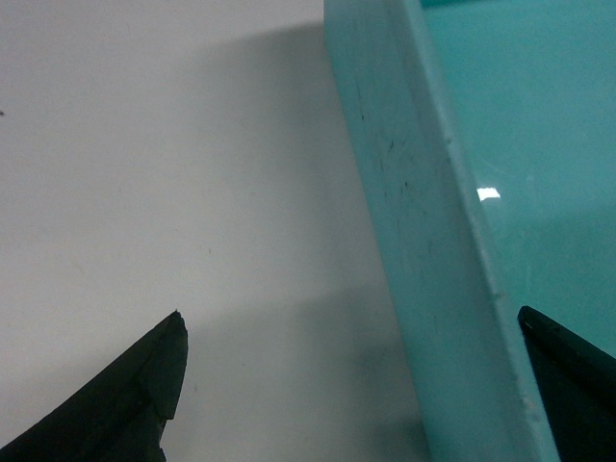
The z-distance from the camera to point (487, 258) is 7.8 centimeters.
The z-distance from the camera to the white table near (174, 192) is 16.6 centimeters.
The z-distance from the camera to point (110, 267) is 15.6 centimeters.
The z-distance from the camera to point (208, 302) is 15.5 centimeters.
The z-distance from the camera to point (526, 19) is 20.3 centimeters.
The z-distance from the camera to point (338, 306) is 16.0 centimeters.
